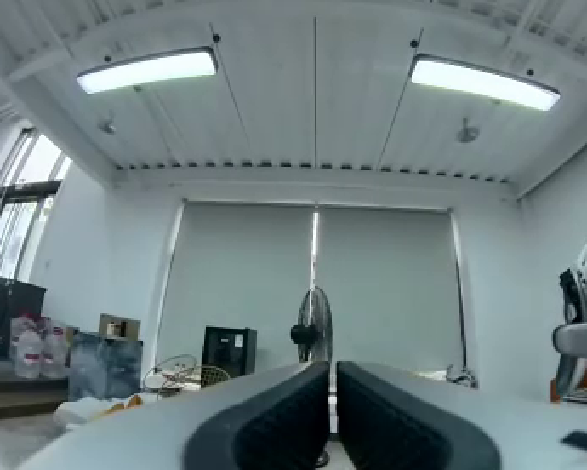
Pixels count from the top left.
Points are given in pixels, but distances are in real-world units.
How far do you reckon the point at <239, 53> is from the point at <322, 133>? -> ~1.08 metres
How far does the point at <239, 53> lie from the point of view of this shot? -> ~1.68 metres
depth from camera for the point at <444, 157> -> ~2.47 metres
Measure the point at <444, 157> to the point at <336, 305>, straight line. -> ~2.05 metres
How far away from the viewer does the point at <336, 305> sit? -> ~2.68 metres
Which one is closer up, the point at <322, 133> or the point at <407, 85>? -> the point at <407, 85>
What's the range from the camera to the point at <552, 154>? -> ~1.95 metres
